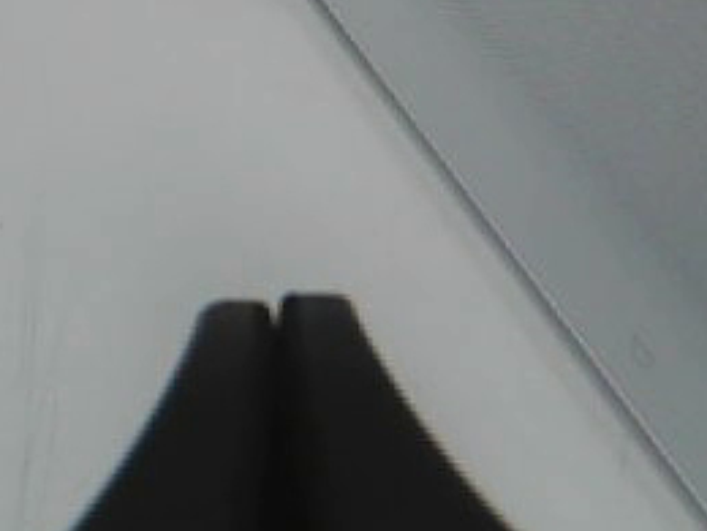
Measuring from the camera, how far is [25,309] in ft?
1.325

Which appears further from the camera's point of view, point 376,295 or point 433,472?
point 376,295

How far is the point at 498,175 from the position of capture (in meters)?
0.410

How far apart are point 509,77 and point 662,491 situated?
0.413ft

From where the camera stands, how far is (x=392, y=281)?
422 mm

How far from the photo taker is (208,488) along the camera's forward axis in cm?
8.9

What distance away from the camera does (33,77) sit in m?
0.444

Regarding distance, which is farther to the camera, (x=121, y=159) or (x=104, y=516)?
(x=121, y=159)

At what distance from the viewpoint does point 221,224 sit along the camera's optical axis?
16.74 inches

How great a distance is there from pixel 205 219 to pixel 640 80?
15.9 cm

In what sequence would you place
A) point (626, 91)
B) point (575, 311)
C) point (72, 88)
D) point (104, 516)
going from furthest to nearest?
point (72, 88) > point (575, 311) > point (626, 91) > point (104, 516)

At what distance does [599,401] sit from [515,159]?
77 mm

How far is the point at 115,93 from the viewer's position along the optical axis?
0.444 metres

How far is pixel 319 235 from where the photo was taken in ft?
1.402

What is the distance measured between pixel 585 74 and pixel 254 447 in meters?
0.261

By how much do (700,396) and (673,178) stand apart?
68 mm

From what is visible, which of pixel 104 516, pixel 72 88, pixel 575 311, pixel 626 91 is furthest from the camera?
pixel 72 88

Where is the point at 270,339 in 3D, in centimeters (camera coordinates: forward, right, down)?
(11.2, -0.7, 0.6)

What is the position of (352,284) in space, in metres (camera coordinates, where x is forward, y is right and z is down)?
(0.421, 0.000, 0.006)

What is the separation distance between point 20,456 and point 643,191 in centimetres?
18.5

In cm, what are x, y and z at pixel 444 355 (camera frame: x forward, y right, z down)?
(41.3, 2.7, 2.6)

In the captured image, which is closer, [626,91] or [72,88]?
[626,91]

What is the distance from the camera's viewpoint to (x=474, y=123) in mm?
407
